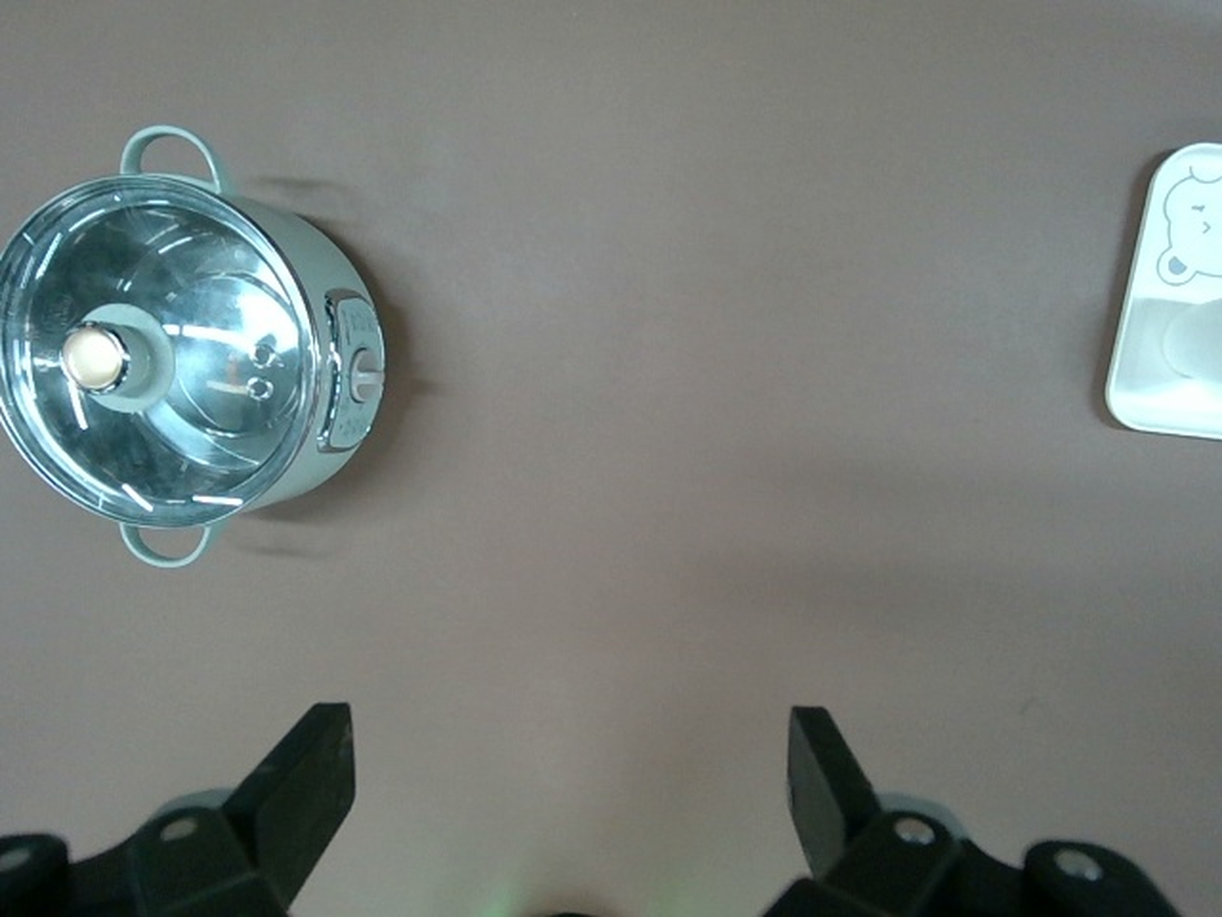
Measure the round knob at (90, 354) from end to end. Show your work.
True span: about 3.9 cm
Edges: (70, 334), (117, 381)
Apparent span = sqrt((117 - 70)^2 + (381 - 334)^2) = 66 px
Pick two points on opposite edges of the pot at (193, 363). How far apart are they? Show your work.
True span: about 26.2 cm
Edges: (61, 493), (292, 214)
Apparent span = sqrt((292 - 61)^2 + (493 - 214)^2) = 362 px
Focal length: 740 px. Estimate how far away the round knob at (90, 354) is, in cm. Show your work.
Depth = focal length * true span / apparent span = 740 * 3.9 / 66 = 43.7 cm
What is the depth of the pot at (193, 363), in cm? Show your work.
Depth = focal length * true span / apparent span = 740 * 26.2 / 362 = 53.6 cm
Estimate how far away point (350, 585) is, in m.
0.667
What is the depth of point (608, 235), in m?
0.607
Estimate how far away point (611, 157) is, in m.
0.598
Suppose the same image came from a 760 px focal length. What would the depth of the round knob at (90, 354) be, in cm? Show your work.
Depth = focal length * true span / apparent span = 760 * 3.9 / 66 = 44.9 cm
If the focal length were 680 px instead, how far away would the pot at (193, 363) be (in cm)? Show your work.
Depth = focal length * true span / apparent span = 680 * 26.2 / 362 = 49.2 cm
